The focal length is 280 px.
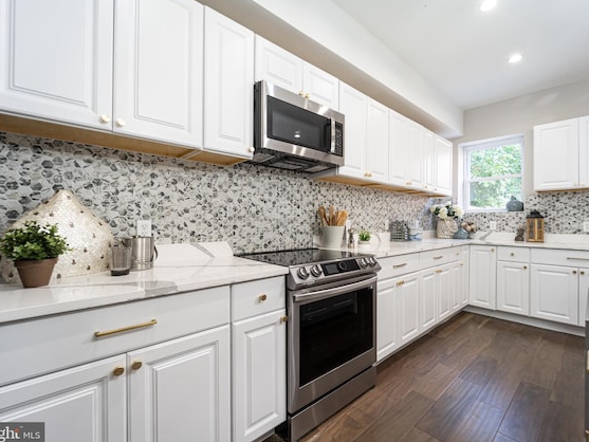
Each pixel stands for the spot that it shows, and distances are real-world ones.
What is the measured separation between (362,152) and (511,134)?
8.45 ft

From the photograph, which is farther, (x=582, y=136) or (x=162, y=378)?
(x=582, y=136)

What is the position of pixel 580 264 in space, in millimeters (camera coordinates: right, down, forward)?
(2804, 431, 2568)

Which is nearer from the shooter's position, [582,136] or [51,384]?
[51,384]

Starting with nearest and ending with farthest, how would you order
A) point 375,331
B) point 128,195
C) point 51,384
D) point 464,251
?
point 51,384 → point 128,195 → point 375,331 → point 464,251

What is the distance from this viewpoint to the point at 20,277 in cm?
103

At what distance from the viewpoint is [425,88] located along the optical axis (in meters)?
3.12

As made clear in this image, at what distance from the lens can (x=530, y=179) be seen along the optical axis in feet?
11.0

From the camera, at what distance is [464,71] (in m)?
2.93

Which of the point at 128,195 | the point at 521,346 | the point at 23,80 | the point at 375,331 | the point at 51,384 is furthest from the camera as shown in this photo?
the point at 521,346

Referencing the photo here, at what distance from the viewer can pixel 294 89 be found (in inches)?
73.1

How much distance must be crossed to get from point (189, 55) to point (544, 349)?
11.6ft

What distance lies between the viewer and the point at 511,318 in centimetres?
307

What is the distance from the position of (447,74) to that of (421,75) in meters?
0.29

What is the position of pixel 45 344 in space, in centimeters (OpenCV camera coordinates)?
(-73, 37, 87)

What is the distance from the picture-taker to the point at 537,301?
282 centimetres

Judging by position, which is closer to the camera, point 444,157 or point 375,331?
point 375,331

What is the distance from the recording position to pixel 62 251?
3.55ft

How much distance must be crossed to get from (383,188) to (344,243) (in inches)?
40.0

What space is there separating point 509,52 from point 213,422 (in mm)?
3728

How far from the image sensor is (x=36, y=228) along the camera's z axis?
106cm

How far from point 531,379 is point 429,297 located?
2.93ft

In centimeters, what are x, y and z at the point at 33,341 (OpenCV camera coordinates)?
(-75, 35, 85)
